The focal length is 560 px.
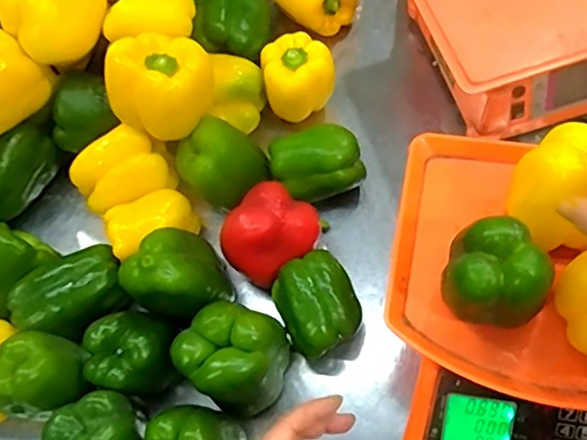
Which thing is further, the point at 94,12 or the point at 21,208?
the point at 21,208

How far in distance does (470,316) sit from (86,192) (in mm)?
431

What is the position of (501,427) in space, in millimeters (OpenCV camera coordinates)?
(178, 178, 449)

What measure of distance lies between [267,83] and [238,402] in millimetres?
337

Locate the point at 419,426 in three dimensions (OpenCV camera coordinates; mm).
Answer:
(108, 178, 461)

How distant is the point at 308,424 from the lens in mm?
382

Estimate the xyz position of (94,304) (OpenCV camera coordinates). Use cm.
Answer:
(-19.0, 8.5, 58.0)

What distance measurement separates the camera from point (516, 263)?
0.339 metres

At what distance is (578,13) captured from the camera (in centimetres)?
54.3

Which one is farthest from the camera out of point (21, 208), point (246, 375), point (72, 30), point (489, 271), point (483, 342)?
point (21, 208)

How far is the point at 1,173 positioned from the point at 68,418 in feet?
0.948

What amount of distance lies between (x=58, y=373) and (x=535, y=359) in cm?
40.6

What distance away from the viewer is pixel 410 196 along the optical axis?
1.563ft

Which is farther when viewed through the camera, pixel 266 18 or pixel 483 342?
pixel 266 18

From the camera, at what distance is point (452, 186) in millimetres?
488

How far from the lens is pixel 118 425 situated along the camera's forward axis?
0.491 meters

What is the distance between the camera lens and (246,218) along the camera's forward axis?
1.714 feet

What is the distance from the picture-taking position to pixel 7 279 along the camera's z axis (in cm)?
61.1

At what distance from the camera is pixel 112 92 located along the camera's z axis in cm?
55.7

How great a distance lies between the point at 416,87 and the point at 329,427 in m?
0.439

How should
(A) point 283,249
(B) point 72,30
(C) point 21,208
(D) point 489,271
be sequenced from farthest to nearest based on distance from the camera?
1. (C) point 21,208
2. (B) point 72,30
3. (A) point 283,249
4. (D) point 489,271

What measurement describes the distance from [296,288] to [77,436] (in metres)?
0.219

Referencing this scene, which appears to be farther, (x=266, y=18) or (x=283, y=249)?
(x=266, y=18)
